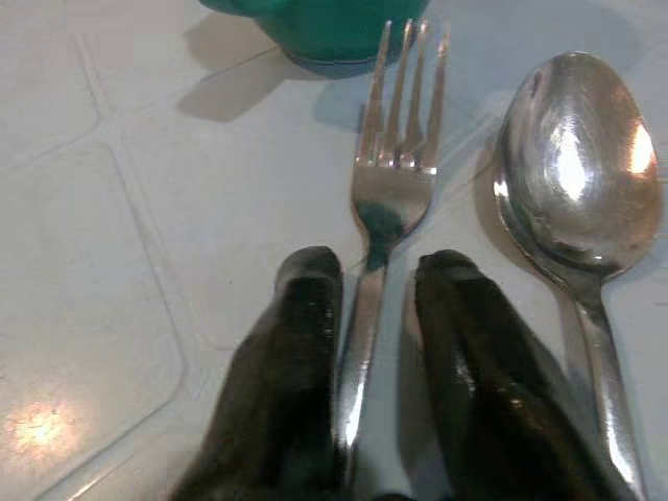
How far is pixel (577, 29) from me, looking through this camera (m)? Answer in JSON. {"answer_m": 0.162}
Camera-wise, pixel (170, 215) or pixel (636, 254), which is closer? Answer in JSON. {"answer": "pixel (636, 254)"}
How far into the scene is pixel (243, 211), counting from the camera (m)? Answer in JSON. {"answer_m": 0.125}
